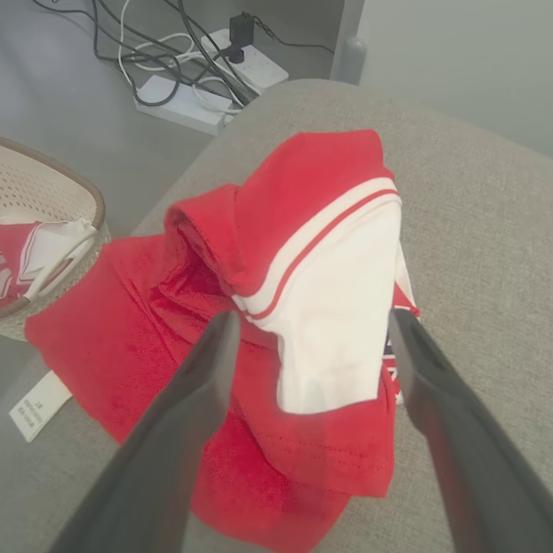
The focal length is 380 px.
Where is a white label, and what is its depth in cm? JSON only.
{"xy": [45, 398], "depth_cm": 20.1}
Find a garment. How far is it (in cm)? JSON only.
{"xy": [298, 452], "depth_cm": 16.9}
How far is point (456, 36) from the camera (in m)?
0.551
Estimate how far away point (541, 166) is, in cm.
33.8
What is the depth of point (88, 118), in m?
0.852
